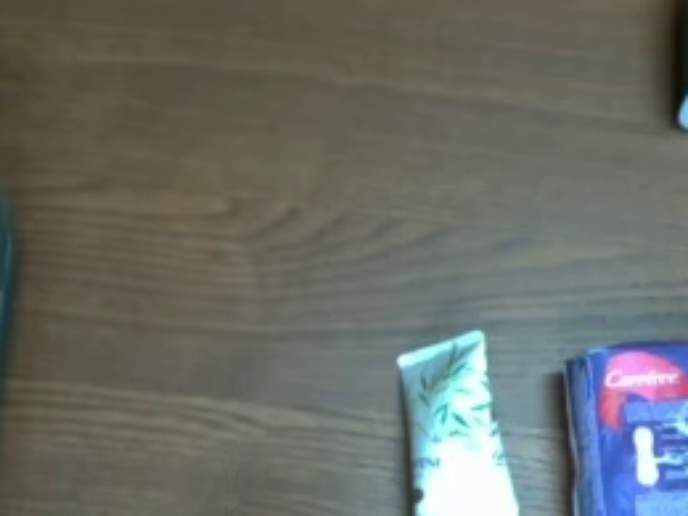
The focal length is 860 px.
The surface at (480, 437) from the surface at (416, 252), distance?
5.3 in
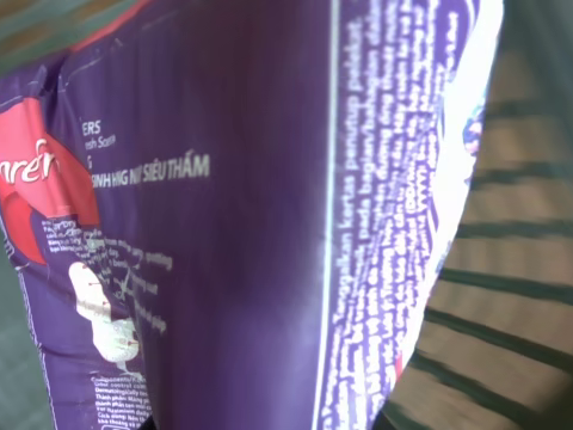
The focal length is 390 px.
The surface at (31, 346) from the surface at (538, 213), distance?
14.9 in
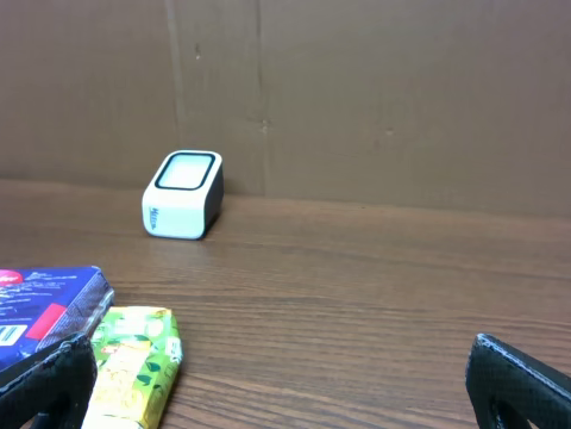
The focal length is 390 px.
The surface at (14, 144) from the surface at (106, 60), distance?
11.1 in
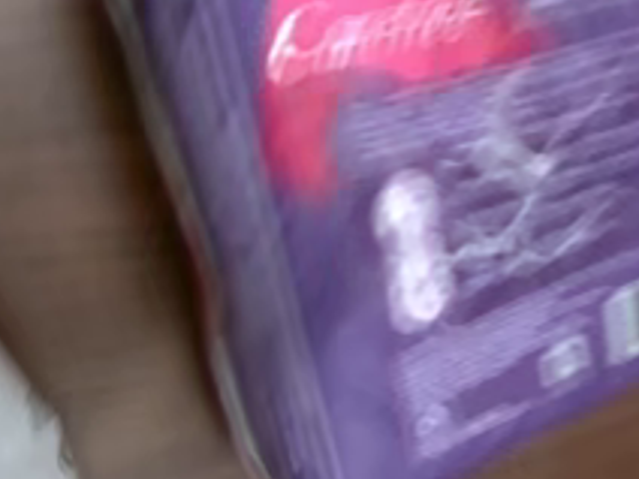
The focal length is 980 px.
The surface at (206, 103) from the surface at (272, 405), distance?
2.4 in
